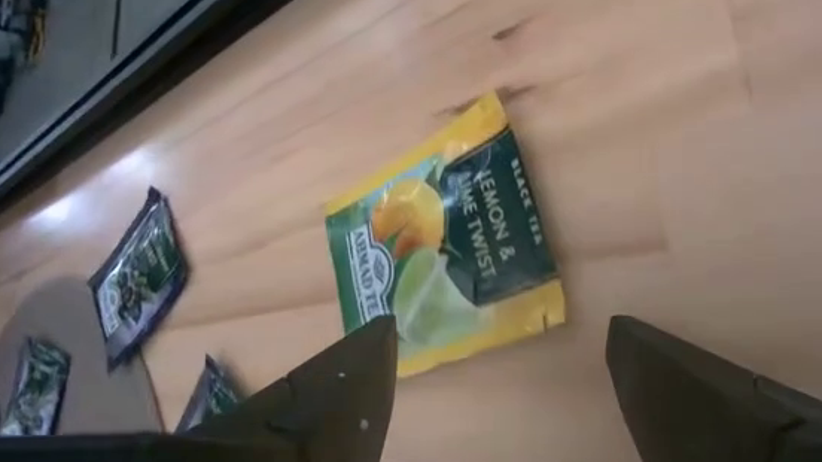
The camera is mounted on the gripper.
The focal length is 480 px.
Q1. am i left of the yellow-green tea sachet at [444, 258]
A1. Nope.

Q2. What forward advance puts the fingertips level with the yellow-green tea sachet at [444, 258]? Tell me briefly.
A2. 0.034 metres or so.

